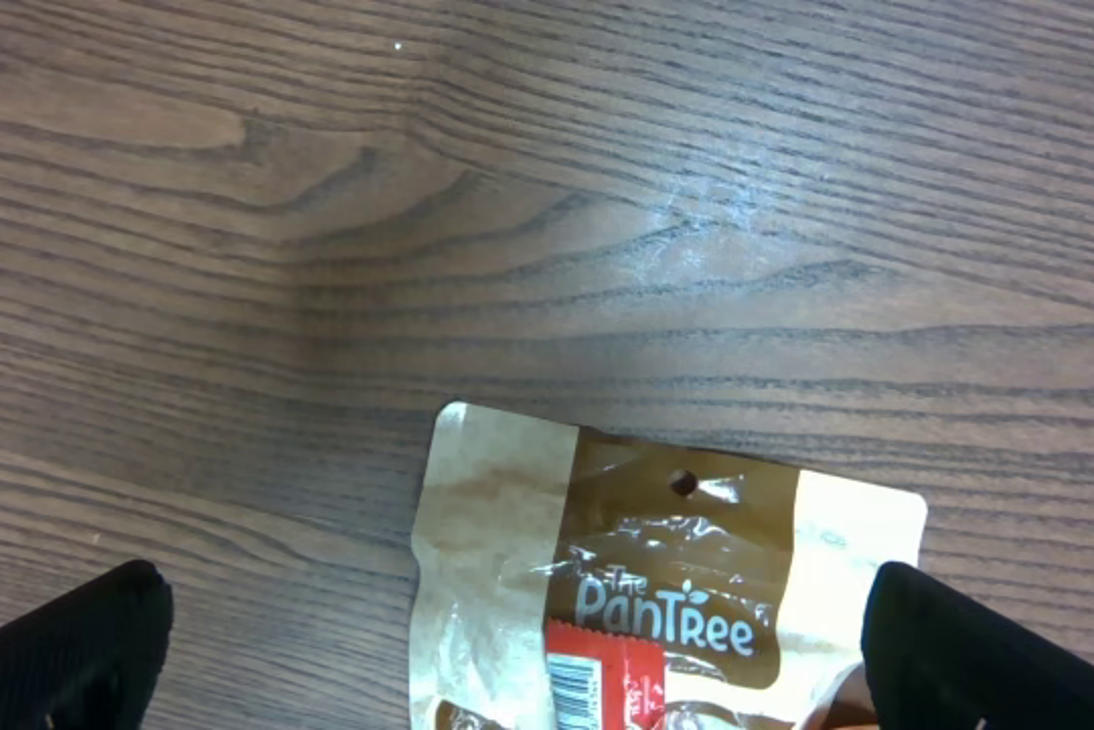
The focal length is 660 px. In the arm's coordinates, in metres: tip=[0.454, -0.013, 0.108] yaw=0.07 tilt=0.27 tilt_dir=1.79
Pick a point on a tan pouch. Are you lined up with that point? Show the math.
Tan pouch: at (704, 550)
Where the gripper would land: (519, 410)
Gap right in the picture: about 0.055 m
Gap up in the picture: about -0.038 m
Picture right, in the arm's axes = (cos(yaw), sin(yaw)) = (cos(0.07), sin(0.07)) = (0.998, 0.070)
Picture up, in the arm's axes = (-sin(yaw), cos(yaw)) = (-0.070, 0.998)
Move = gap right * picture right + gap up * picture up = 0.055 * (0.998, 0.070) + (-0.038) * (-0.070, 0.998) = (0.058, -0.034) m
Goal = tip + move = (0.454, -0.013) + (0.058, -0.034) = (0.512, -0.047) m
Length of the move = sqrt(0.058^2 + (-0.034)^2) = 0.067 m
Lined up (within 0.02 m)? 0.067 >= 0.02, so no
